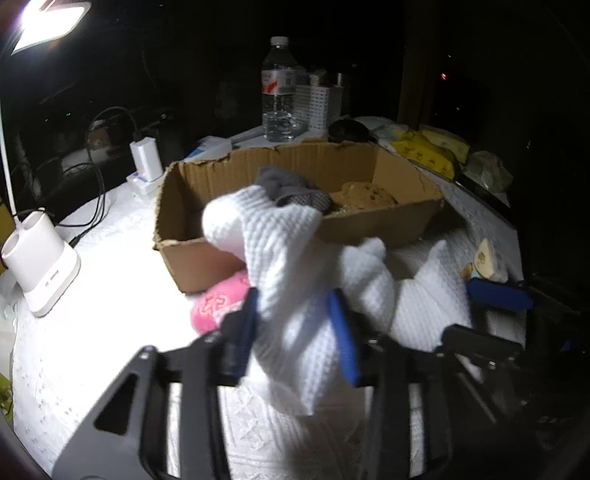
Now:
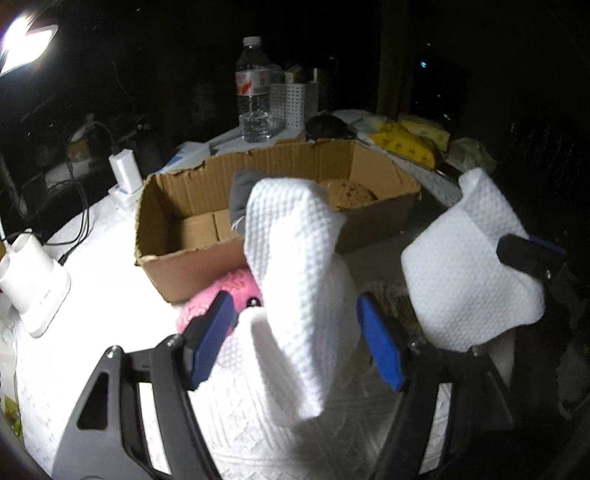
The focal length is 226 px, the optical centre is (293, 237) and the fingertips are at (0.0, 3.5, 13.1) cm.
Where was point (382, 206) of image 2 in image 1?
[406, 209]
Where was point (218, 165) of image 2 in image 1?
[243, 159]
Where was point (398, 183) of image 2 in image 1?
[421, 189]
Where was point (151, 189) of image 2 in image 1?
[173, 177]
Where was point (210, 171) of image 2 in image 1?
[234, 163]
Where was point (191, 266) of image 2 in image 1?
[212, 254]
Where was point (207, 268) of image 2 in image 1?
[227, 257]
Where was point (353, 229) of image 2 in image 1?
[377, 230]
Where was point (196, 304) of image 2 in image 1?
[214, 294]
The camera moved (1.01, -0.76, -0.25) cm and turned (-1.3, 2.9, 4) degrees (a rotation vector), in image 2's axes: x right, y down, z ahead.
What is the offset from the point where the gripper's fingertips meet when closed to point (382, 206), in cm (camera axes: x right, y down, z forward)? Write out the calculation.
Same point in image 1: (406, 209)
Lens distortion: small
With the camera's turn undone = (406, 209) rotated by (1.3, -2.9, -4) degrees = (390, 197)
Shift in y = 197 - 206 = -9 px, too small to triangulate
Depth by eye ≈ 18.0 cm
Right of the camera ≈ 7.5 cm
Down from the camera ≈ -2.7 cm
Offset = (right, down, depth) - fingertips = (7.5, -2.7, 18.0) - (0.0, 3.5, 13.1) = (7.5, -6.2, 4.9) cm
Between the fingers? no
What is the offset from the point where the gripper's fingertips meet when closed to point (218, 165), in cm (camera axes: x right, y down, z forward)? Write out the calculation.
Same point in image 1: (243, 159)
Lens distortion: small
With the camera's turn undone = (243, 159) rotated by (1.3, -2.9, -4) degrees = (225, 156)
Shift in y = 156 - 165 = -9 px, too small to triangulate
Depth by eye ≈ 22.9 cm
Right of the camera ≈ -8.2 cm
Down from the camera ≈ -7.9 cm
Offset = (right, down, depth) - fingertips = (-8.2, -7.9, 22.9) - (0.0, 3.5, 13.1) = (-8.2, -11.4, 9.8) cm
Between the fingers? no
